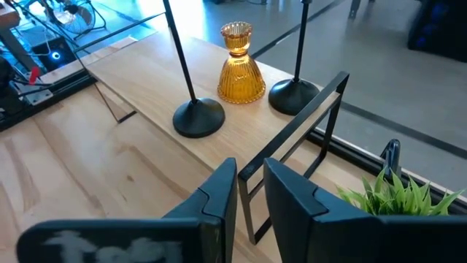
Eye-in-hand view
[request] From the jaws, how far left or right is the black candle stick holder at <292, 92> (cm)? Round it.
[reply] right: 7 cm
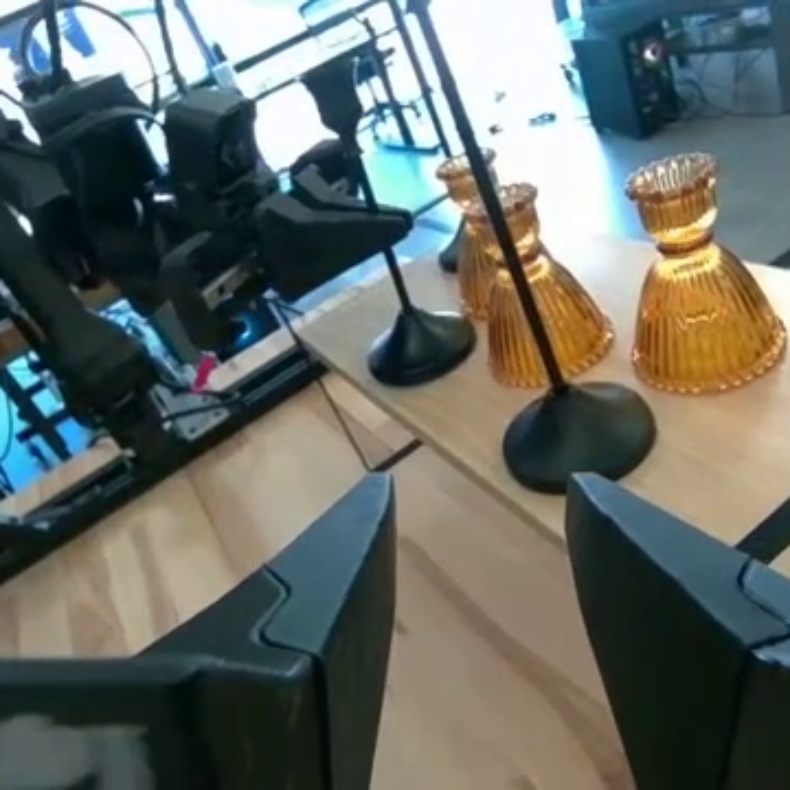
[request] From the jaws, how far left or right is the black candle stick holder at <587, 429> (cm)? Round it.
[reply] right: 6 cm
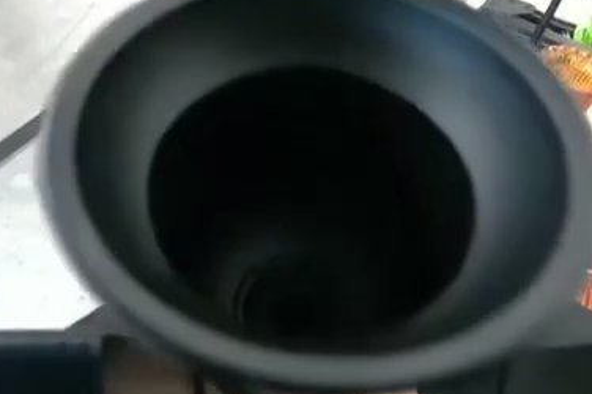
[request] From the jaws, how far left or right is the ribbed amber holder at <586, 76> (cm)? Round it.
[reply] right: 15 cm
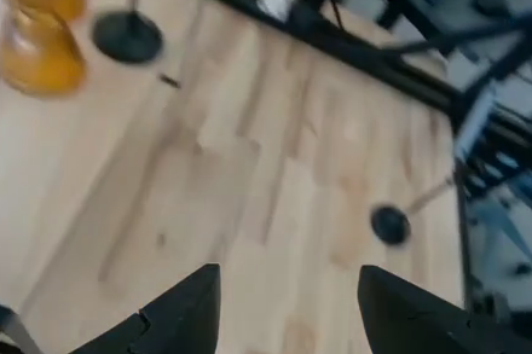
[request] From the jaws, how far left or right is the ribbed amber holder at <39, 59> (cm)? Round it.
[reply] left: 18 cm
